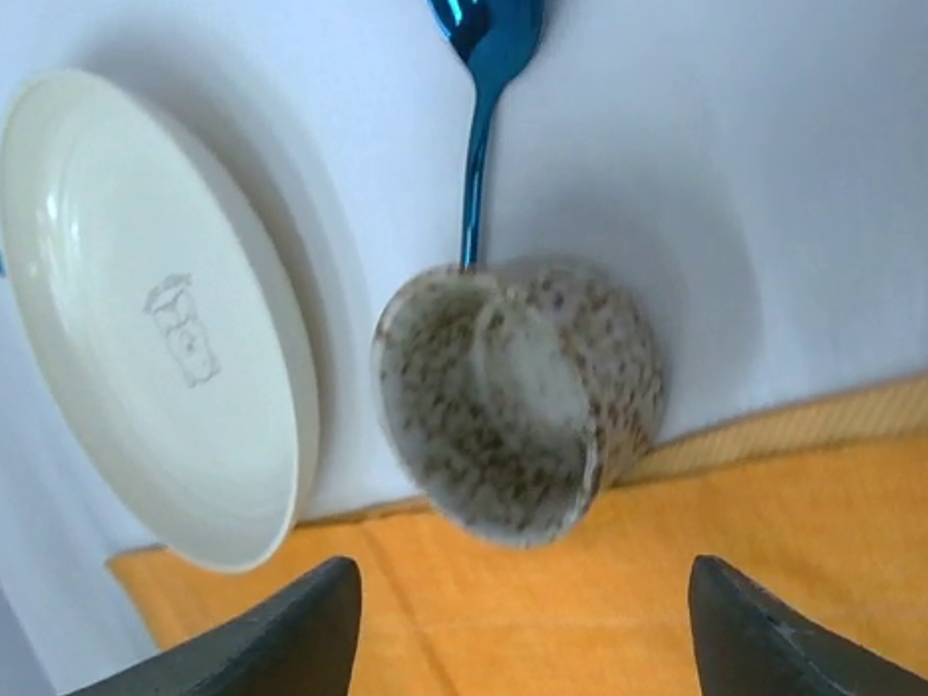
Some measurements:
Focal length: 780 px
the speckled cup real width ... 7.3 cm.
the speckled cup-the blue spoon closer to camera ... The blue spoon.
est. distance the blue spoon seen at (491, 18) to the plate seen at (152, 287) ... 20.9 cm.
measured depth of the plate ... 32.2 cm.
